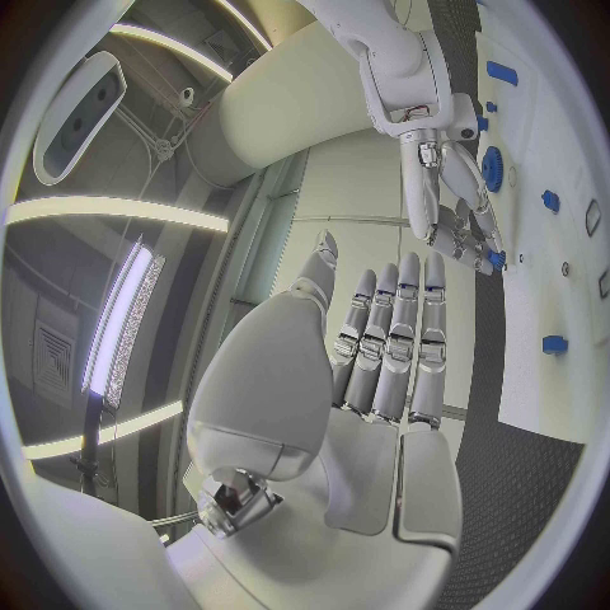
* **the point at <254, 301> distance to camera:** 1.78 m
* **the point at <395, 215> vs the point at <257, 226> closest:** the point at <395, 215>
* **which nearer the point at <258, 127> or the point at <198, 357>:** the point at <258, 127>
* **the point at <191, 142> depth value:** 1.33 m
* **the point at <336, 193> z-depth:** 1.27 m
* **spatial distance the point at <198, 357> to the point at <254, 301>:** 0.83 m
